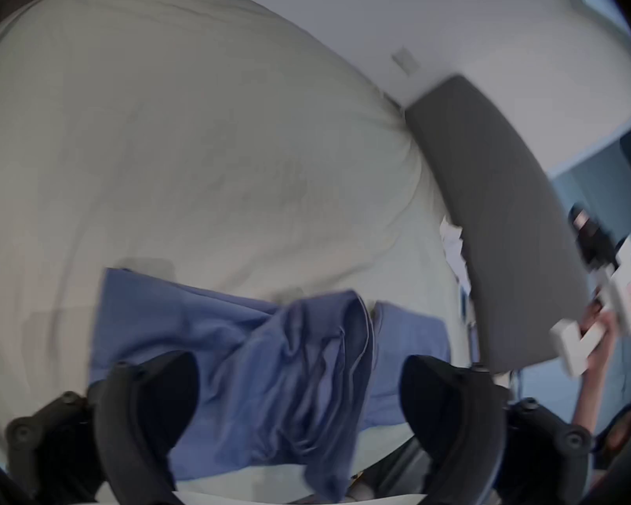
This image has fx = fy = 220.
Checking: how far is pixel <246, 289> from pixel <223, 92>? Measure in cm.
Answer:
It comes to 27.5 cm.
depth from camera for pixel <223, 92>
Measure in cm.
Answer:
Somewhere near 24.6 cm.
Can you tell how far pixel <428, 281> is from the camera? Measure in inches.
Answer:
About 19.7 in.
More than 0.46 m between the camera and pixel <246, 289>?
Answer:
No
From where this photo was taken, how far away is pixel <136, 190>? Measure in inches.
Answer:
Close to 5.8 in.
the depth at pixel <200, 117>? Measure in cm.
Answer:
The camera is 21.1 cm from pixel <200, 117>.
